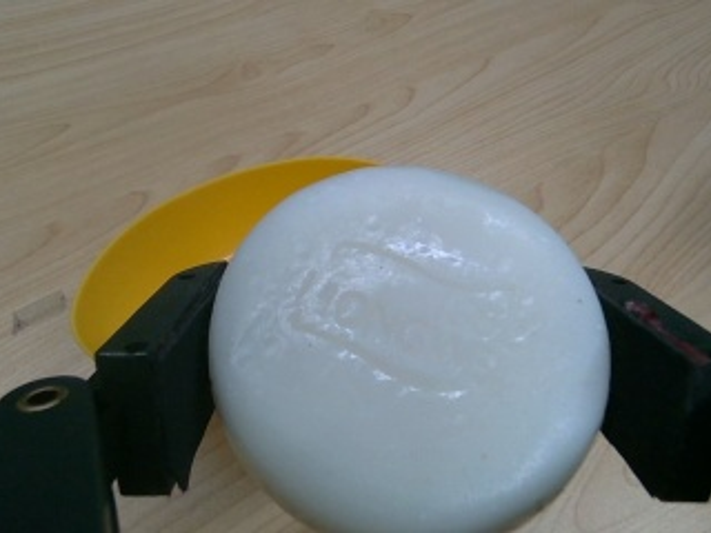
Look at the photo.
estimated depth of the yellow bowl near (165, 243) ... 17.0 cm.
estimated depth of the spot at (289, 180) ... 18.6 cm.
estimated depth of the spot at (252, 218) ... 18.6 cm.
